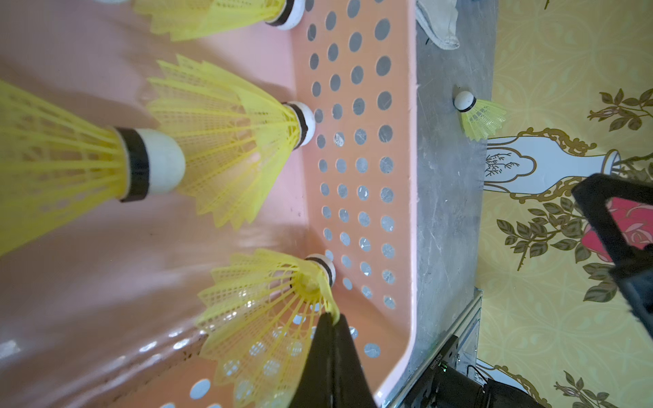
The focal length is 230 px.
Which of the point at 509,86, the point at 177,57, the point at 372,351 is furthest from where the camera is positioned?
the point at 509,86

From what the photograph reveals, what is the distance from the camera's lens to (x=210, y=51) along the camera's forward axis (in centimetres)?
11.0

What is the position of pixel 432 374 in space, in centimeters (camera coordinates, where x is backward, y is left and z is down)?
(-36.2, -16.6, 26.4)

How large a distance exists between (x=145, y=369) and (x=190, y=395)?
25mm

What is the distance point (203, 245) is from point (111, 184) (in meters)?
0.05

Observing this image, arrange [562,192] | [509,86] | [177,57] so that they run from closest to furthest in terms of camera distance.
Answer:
1. [177,57]
2. [562,192]
3. [509,86]

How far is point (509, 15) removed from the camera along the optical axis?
53.5 centimetres

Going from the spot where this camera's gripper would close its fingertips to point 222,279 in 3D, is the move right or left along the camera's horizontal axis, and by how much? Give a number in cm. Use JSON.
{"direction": "left", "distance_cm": 6.0}

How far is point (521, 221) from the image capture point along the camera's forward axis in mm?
541

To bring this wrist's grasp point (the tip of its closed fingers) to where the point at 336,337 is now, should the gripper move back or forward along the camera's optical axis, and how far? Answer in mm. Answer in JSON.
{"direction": "back", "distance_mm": 18}

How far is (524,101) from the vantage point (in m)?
0.53

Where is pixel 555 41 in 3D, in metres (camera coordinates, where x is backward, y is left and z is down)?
(-0.487, -0.487, -0.313)

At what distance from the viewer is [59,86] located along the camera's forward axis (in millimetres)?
79

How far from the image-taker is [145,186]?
0.08 m

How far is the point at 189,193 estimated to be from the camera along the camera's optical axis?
11.1 cm

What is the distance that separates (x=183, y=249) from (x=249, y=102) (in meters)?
0.08

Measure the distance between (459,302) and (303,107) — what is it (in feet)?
1.70

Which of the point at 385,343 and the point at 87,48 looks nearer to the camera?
the point at 87,48

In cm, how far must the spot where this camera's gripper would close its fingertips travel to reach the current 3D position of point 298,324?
5.6

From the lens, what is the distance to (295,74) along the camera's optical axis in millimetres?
150

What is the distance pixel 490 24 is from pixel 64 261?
676 millimetres

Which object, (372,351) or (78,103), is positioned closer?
(78,103)

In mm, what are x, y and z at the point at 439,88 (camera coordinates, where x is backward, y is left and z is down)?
(-319, -156, -142)

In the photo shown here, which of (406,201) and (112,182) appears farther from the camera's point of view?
(406,201)

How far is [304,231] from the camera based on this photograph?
168 mm

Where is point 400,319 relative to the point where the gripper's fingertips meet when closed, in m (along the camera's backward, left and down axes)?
(-0.032, -0.040, 0.013)
